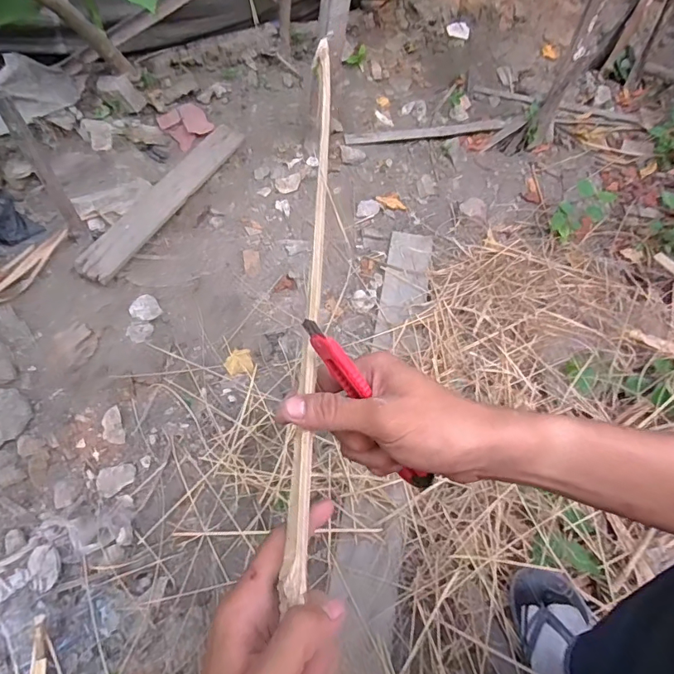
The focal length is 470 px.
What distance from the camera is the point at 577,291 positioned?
1.04 metres

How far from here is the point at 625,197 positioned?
127.9 centimetres

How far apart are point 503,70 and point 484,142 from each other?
1.112ft

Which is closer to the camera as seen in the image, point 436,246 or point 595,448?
point 595,448

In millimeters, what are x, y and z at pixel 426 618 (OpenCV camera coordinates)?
(137, 434, 718)

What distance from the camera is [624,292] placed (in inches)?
40.83

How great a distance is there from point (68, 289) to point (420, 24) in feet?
4.30

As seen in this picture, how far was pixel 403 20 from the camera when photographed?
148.5 cm

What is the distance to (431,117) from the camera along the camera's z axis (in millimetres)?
1405

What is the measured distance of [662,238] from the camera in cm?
114.4

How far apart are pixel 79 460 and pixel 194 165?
0.78 meters

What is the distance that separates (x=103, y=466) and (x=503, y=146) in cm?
130.8

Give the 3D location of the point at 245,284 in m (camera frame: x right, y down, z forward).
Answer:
(-0.212, -0.122, 1.081)

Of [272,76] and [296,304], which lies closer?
[296,304]

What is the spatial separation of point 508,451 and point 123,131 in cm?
130.5

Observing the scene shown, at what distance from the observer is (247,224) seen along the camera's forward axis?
1.17 m

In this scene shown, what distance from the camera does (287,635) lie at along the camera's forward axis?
0.750 feet

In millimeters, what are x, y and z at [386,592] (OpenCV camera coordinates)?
(78, 403, 735)

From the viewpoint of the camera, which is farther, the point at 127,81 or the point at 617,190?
the point at 617,190

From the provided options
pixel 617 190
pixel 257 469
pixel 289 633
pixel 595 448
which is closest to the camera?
pixel 289 633

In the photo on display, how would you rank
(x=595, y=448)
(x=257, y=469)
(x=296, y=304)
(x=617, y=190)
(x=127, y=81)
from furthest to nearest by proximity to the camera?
(x=617, y=190) → (x=127, y=81) → (x=296, y=304) → (x=257, y=469) → (x=595, y=448)

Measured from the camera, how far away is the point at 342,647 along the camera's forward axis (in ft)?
2.24

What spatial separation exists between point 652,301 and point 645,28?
39.69 inches
